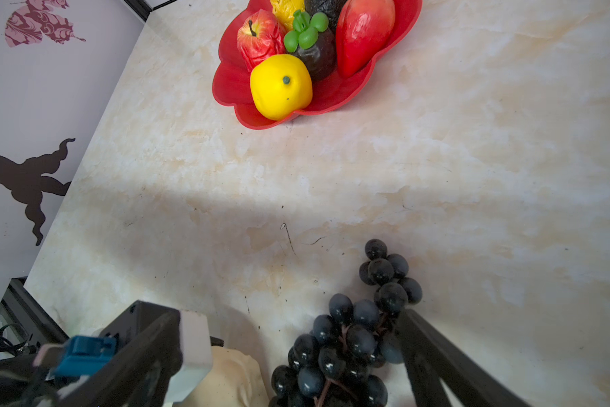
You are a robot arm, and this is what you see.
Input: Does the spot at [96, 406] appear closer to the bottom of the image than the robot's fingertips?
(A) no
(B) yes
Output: (B)
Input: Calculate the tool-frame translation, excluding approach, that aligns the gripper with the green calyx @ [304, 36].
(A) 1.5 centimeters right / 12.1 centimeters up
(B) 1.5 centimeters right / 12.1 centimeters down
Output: (A)
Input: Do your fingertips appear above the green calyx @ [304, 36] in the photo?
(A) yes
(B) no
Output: (B)
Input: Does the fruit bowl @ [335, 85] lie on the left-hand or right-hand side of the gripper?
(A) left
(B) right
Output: (B)
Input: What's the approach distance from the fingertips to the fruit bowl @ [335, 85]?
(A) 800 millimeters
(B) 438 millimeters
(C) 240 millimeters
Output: (C)
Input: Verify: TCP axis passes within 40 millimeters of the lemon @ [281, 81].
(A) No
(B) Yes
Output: (A)
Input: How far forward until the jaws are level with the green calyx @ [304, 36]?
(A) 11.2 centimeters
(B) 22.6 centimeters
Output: (B)
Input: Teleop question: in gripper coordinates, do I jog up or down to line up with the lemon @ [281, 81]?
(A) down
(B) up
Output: (B)
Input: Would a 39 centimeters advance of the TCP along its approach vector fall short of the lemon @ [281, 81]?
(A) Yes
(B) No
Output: (B)
